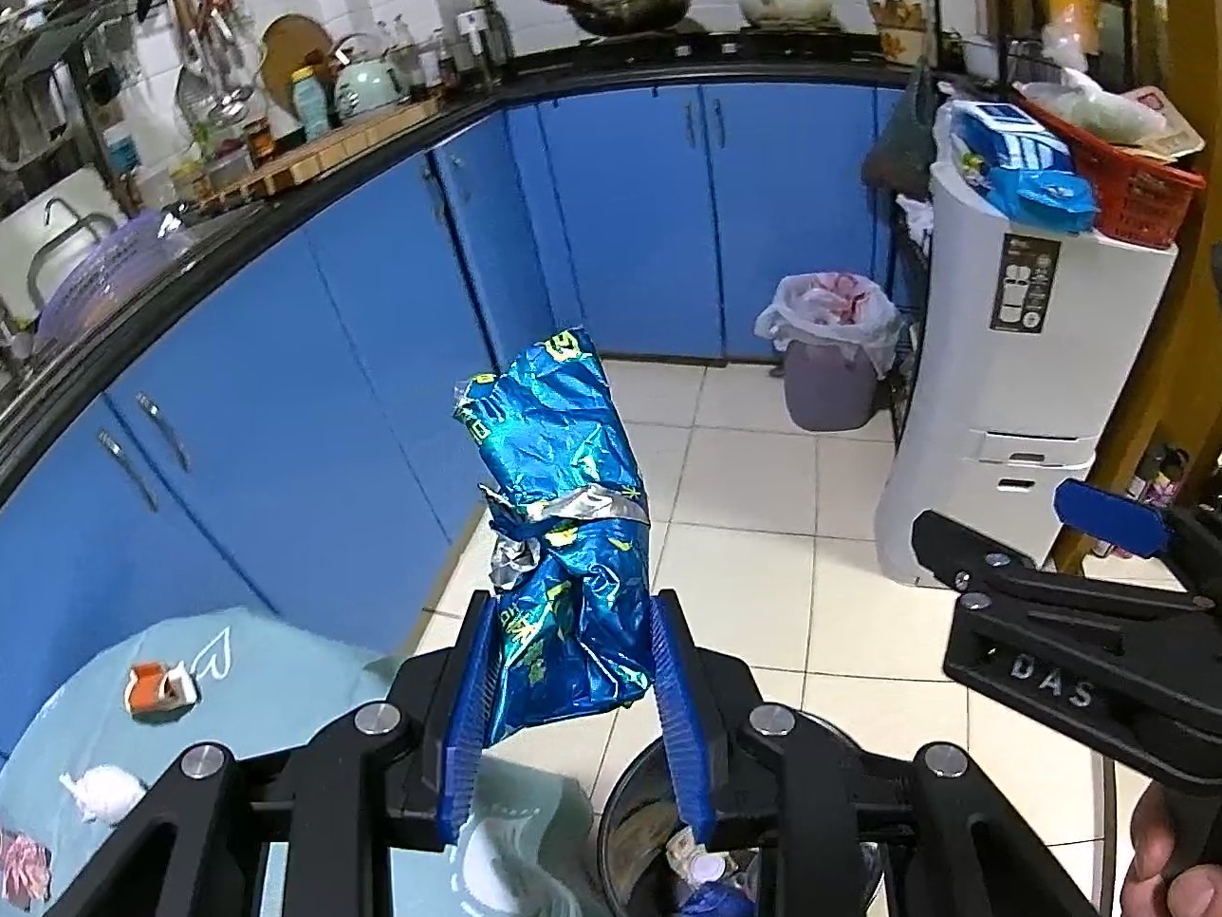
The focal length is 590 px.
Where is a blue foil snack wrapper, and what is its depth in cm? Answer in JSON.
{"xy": [570, 502], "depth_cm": 11.6}
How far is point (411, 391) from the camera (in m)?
1.003
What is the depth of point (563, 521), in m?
0.115
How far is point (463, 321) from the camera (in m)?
1.142
